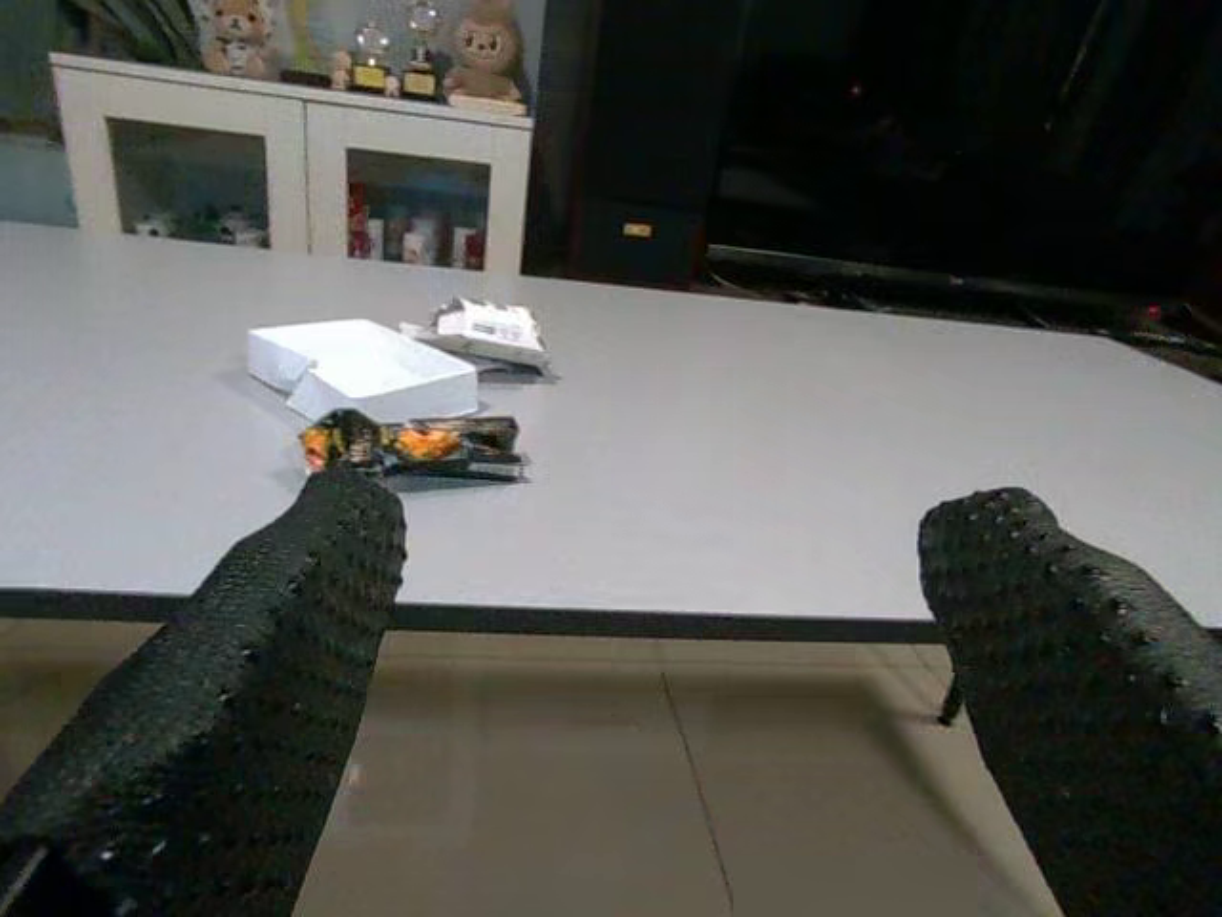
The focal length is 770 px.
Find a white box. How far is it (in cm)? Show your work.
Location: (358, 363)
Edge pixels: (249, 370), (474, 370)
Size in the image = 474 - 249 = 225 px
Physical size: about 15.9 cm
Depth = focal length * physical size / size in the image = 770 * 15.9 / 225 = 54.4 cm
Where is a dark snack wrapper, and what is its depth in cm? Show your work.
Location: (468, 447)
Edge pixels: (300, 439), (514, 449)
Size in the image = sqrt((514 - 300)^2 + (449 - 439)^2) = 214 px
Physical size: about 12.1 cm
Depth = focal length * physical size / size in the image = 770 * 12.1 / 214 = 43.5 cm
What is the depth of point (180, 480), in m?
0.405
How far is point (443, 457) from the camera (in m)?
0.426
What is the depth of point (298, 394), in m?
0.501
